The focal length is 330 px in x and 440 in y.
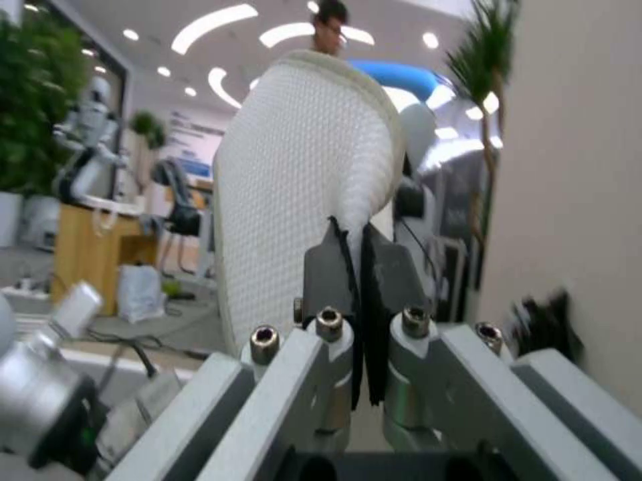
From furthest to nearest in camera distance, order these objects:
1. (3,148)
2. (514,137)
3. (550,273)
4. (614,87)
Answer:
1. (3,148)
2. (514,137)
3. (550,273)
4. (614,87)

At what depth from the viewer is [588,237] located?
122.5 centimetres

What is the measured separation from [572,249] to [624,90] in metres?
0.451

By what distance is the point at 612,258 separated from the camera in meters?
1.128

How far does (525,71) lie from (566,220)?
674mm

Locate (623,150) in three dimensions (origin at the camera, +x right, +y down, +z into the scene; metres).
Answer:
(1.033, -0.228, 1.113)

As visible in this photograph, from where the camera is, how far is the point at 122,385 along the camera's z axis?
1.799ft

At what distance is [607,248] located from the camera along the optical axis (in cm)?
114.7

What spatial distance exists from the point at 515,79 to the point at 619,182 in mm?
769

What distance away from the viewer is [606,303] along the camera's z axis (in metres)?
1.138

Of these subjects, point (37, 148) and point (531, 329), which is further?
point (37, 148)

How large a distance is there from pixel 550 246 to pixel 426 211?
71.7 centimetres

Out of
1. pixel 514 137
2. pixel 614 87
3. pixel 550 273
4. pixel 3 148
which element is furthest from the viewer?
pixel 3 148

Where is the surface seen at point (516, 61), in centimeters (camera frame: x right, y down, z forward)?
(101.2, -69.7, 168.7)

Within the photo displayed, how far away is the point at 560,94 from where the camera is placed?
1415 millimetres

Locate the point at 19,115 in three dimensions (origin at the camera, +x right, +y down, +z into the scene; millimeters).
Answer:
(-2792, -854, 2998)

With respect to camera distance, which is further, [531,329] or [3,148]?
[3,148]

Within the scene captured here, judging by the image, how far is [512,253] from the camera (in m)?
1.675

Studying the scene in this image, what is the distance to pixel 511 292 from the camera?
1.656 metres

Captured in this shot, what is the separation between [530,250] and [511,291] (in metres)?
0.205

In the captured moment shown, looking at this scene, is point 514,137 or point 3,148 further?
point 3,148

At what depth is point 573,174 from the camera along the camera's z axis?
1313 millimetres

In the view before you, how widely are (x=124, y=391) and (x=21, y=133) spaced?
11.804 ft
